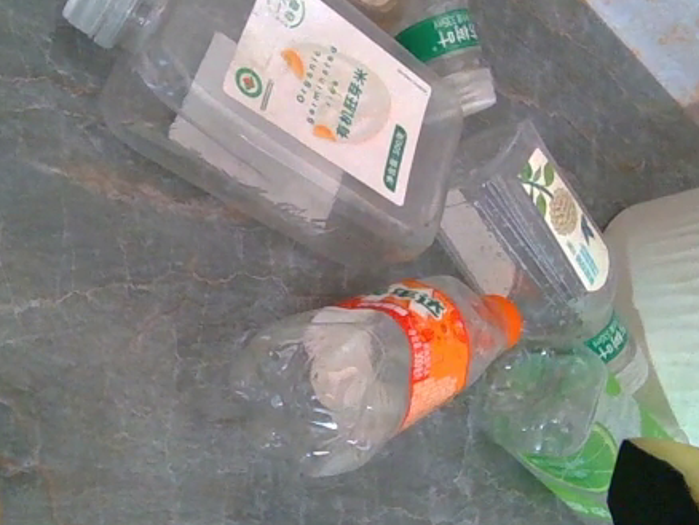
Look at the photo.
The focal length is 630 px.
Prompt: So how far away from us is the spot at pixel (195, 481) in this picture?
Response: 23.7 centimeters

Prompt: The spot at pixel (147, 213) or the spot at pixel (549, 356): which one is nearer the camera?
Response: the spot at pixel (147, 213)

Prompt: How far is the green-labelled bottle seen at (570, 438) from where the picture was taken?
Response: 30.1 centimeters

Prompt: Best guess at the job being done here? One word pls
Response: Sorting

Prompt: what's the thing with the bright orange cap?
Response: It's a clear, empty-looking plastic drink bottle with an orange label.

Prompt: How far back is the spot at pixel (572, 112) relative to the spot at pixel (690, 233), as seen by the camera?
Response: 6.1 centimeters

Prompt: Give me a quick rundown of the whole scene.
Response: Several clear plastic bottles and containers lie jumbled on a dark grey, stone-look surface. Their labels include orange, green and white ones, some with Chinese text. A pale ribbed object sits at the right edge, and a black-and-yellow tip pokes in at the bottom right corner.

